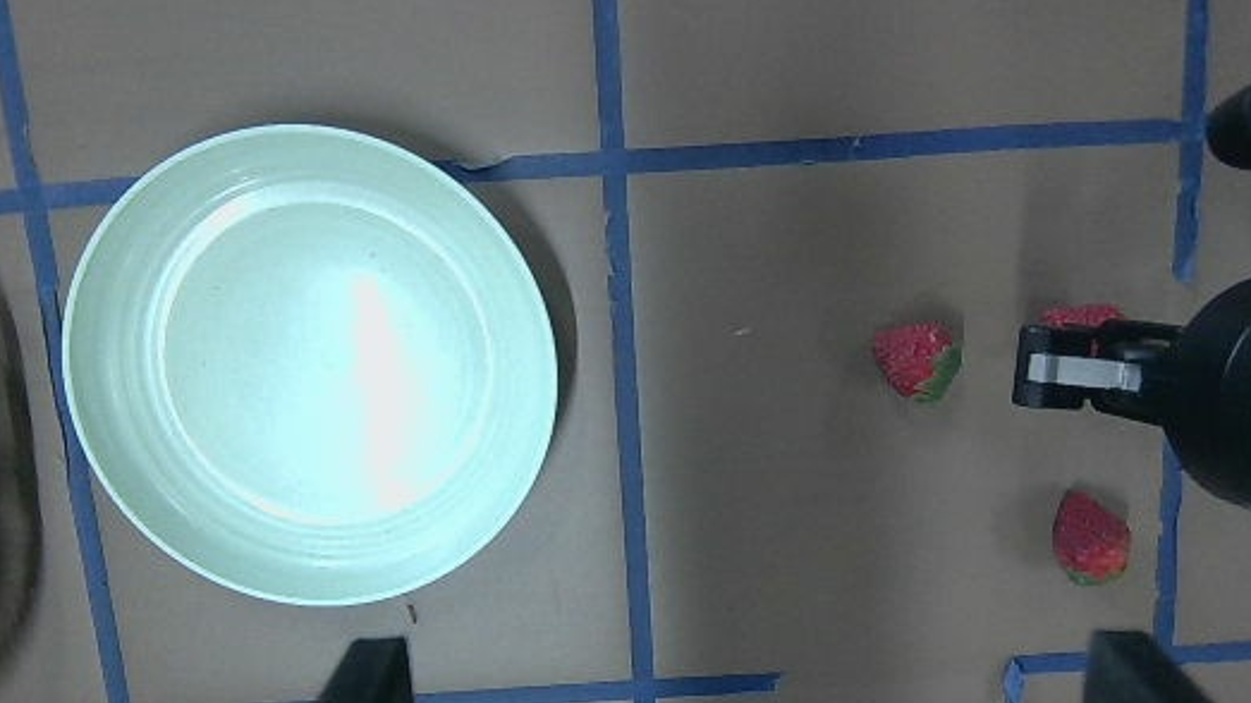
(1) How about the pale mint-green plate, does it exceed 20 in across?
Solution: No.
(2) the depth at the pale mint-green plate? Report lengths in inches. No need to be exact. Tell me briefly.
Solution: The depth is 18 in.
